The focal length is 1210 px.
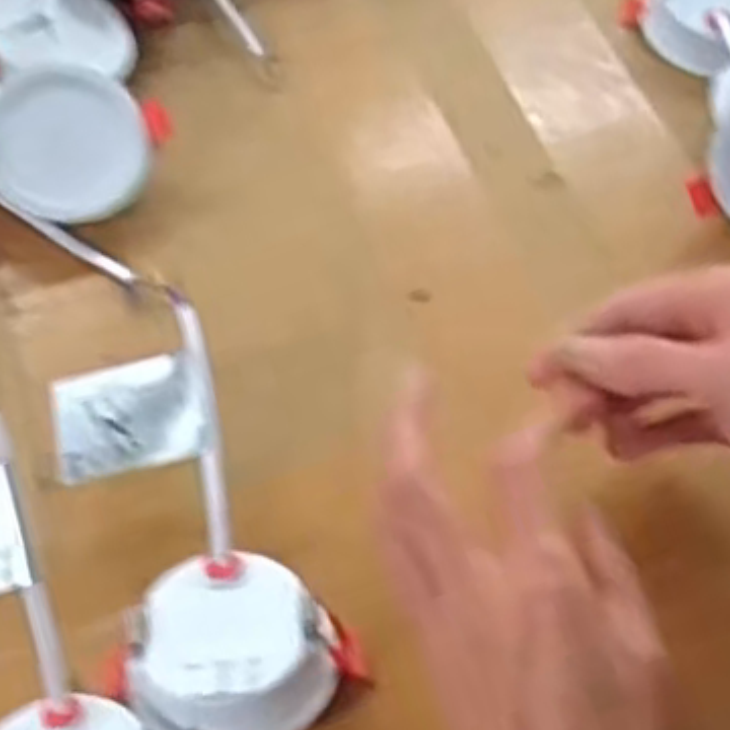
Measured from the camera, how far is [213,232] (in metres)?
0.541

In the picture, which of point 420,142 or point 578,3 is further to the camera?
point 578,3

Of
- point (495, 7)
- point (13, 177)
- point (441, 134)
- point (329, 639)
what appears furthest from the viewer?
point (495, 7)

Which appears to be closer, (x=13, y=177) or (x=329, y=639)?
(x=329, y=639)

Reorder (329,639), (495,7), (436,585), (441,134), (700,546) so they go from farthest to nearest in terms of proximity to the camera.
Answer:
(495,7)
(441,134)
(700,546)
(329,639)
(436,585)

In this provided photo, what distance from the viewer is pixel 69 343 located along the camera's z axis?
51.2 cm

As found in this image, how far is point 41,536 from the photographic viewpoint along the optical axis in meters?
0.466

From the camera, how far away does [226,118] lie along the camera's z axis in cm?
58.0

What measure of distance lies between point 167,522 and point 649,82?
1.058ft

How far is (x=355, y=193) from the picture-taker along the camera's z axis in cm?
55.3

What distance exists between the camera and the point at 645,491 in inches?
18.39

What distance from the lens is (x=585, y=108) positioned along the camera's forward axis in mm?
589

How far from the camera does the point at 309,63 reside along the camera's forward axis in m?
0.603

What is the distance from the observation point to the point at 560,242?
0.531 metres

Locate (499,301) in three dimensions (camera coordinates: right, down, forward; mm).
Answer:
(57, -27, 510)

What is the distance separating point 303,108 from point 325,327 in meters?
0.132

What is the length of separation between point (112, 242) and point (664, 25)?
0.292 meters

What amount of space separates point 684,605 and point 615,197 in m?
0.192

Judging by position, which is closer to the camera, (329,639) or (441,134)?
(329,639)

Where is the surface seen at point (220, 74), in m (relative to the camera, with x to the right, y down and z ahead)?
(-0.072, -0.144, 0.598)

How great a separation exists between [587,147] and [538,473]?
244mm

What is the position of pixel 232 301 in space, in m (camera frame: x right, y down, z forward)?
(-0.057, -0.027, 0.519)

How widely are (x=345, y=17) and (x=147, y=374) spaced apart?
0.268 meters
